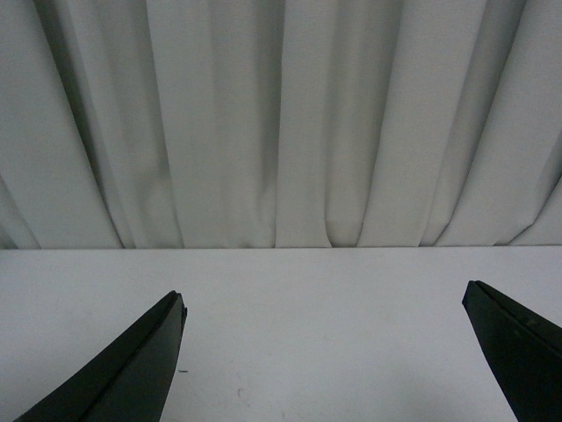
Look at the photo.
the point at (169, 44) range from camera:
36 cm
sensor-to-point at (162, 383) distance:
9 cm
farther object (the point at (367, 112) | the point at (286, 42)):
the point at (367, 112)
